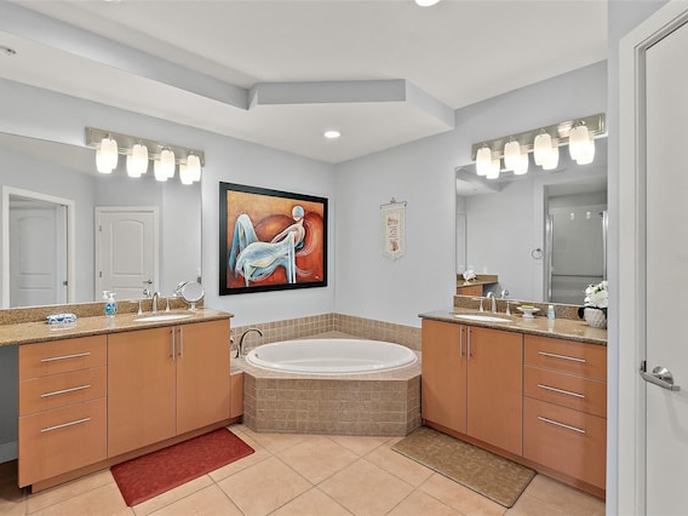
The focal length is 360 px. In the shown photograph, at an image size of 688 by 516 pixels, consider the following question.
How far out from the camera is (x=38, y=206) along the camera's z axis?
2.29m

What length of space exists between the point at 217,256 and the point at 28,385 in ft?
5.26

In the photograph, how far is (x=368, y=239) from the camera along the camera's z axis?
3.87 metres

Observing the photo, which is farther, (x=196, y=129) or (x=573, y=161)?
(x=196, y=129)

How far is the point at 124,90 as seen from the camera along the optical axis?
7.65 feet

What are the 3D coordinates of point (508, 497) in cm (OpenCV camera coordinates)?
(89, 131, 197)

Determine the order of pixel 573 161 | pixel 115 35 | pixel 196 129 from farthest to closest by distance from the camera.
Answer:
1. pixel 196 129
2. pixel 573 161
3. pixel 115 35

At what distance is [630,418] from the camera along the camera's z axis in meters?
1.35

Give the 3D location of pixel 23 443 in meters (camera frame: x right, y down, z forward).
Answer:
(-1.71, 0.99, 1.84)

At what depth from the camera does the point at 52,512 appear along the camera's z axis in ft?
5.83

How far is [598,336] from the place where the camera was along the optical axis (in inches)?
80.0

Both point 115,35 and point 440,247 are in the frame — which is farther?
point 440,247

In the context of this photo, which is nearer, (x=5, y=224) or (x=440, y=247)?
(x=5, y=224)

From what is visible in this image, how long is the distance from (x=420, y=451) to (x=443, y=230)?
179 cm

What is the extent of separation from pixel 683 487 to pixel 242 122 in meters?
3.21

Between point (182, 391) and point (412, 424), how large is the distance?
5.54 feet

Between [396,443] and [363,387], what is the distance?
437mm

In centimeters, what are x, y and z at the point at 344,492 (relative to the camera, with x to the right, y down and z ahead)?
(0, 132, 199)

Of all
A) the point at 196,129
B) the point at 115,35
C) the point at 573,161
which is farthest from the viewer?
the point at 196,129

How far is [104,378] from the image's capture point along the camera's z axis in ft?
6.90

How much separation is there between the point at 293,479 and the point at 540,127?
2898 mm

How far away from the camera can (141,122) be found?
2.75m

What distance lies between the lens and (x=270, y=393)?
8.64 feet
